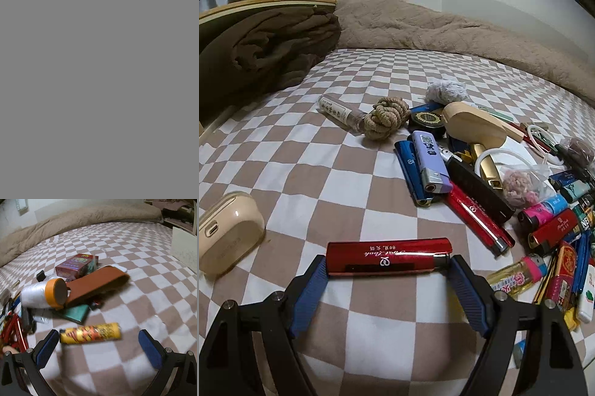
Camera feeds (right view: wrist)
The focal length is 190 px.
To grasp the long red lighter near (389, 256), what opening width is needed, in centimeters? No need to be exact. 2 cm
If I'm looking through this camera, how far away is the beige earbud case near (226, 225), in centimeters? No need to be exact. 9 cm
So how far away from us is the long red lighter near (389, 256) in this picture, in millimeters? 106 mm
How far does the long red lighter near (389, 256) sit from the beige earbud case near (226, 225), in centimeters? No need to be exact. 11 cm
